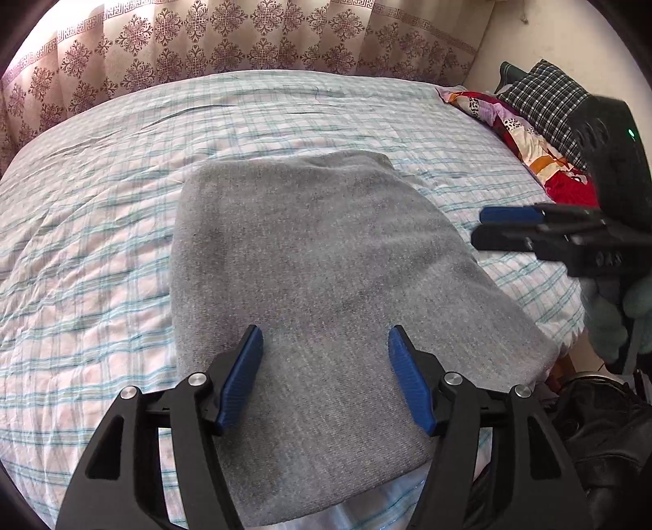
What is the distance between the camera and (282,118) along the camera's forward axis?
360mm

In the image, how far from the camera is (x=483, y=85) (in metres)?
0.827

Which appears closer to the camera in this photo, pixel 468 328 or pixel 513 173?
pixel 468 328

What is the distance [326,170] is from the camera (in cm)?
20.6

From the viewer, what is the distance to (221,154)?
275 mm

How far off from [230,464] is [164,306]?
0.136 m

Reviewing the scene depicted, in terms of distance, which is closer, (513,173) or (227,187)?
(227,187)

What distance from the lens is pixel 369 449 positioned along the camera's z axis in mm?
87

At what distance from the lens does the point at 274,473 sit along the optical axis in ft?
0.245

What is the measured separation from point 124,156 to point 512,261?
0.557 m

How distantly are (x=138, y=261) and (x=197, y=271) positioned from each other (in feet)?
0.358

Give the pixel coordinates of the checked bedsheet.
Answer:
(102, 212)

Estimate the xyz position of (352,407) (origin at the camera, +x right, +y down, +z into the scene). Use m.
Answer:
(0.013, 0.064, 0.102)

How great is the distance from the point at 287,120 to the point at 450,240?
32.3 centimetres

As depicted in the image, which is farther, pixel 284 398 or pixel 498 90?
pixel 498 90

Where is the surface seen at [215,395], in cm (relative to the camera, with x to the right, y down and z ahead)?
(-3.4, 4.1, 6.7)

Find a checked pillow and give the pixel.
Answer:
(546,102)

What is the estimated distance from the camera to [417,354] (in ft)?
0.293

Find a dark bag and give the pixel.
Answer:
(603, 428)

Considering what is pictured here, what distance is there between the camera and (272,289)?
13.7 centimetres

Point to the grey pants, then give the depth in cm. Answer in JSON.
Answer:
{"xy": [326, 294], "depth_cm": 14.2}
